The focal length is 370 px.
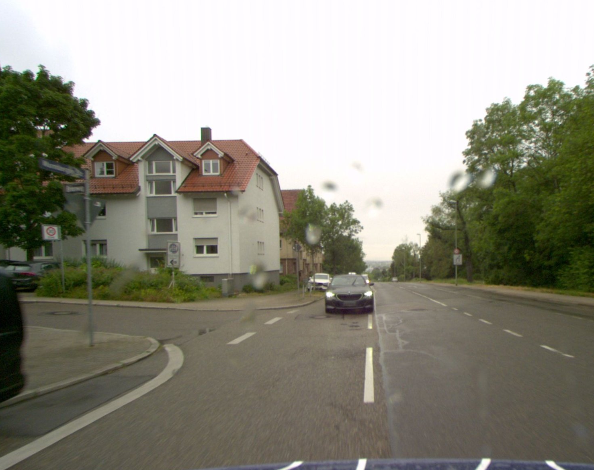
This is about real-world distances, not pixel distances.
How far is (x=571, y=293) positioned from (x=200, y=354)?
18370 millimetres

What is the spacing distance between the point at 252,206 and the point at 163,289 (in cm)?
1201

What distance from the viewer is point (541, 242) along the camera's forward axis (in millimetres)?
31005

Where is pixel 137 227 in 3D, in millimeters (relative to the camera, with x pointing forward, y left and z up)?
(27380, 10382, 364)

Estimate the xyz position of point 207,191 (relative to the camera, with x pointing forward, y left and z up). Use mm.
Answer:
(26066, 5550, 2732)

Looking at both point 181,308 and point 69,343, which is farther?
point 181,308

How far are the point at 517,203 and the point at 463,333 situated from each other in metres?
29.1

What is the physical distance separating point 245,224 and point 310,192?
5232mm

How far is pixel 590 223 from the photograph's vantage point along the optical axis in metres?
17.4

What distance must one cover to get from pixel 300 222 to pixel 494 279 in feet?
72.4

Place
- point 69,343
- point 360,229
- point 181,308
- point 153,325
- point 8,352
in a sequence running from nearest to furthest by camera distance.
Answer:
point 8,352 → point 69,343 → point 153,325 → point 181,308 → point 360,229

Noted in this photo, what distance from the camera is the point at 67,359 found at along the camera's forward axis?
7.94m

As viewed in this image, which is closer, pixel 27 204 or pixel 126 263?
pixel 27 204

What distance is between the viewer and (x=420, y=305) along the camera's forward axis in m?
13.5

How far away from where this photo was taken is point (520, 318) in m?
9.09

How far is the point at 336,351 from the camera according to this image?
25.1ft

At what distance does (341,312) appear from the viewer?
49.4 feet

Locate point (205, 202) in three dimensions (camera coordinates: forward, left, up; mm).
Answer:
(26734, 5841, 2054)

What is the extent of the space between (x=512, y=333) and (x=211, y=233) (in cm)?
2191

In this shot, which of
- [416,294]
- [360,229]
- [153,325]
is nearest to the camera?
[153,325]

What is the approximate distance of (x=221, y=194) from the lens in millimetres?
26444

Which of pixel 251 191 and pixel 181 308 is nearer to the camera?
pixel 181 308

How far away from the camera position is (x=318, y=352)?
297 inches
